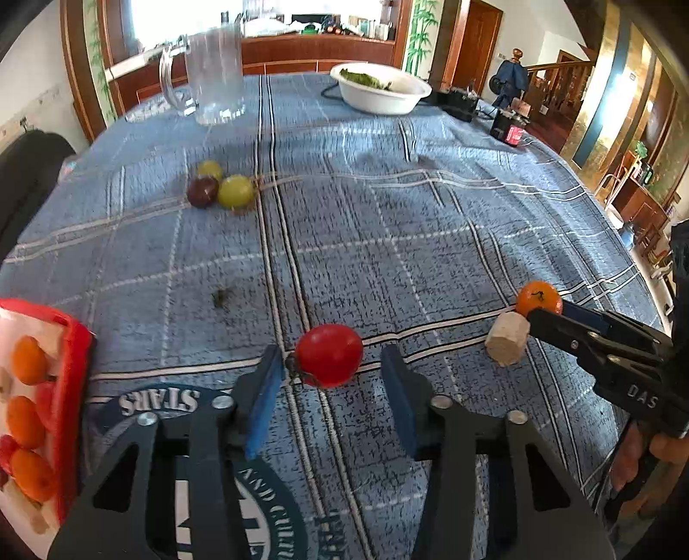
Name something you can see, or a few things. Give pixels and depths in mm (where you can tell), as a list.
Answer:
- red tomato (329, 354): 108 mm
- glass mug (215, 69)
- red tray (73, 388)
- pale beige chunk (507, 345): 121 mm

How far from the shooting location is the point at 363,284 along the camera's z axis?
0.158 m

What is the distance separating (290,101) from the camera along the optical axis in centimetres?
33.8

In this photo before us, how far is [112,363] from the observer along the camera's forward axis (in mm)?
112

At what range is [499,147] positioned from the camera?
0.997ft

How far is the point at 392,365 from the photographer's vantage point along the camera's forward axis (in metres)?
0.097

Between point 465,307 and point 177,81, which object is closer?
point 465,307

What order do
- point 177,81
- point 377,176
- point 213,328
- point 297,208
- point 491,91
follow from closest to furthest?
point 213,328 < point 297,208 < point 377,176 < point 177,81 < point 491,91

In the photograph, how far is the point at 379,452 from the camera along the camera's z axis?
0.104 metres

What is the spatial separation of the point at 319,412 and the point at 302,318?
2.02 inches

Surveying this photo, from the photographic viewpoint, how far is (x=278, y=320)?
0.142 m

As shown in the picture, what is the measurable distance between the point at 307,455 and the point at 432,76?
141.2 cm

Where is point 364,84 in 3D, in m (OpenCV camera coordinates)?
(0.046, -0.276, 0.293)

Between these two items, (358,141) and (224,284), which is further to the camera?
(358,141)

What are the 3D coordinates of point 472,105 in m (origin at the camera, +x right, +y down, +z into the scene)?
(0.249, -0.312, 0.341)

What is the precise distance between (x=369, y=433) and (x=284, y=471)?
0.145ft

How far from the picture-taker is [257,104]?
1.074 feet

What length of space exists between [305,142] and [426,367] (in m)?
0.221
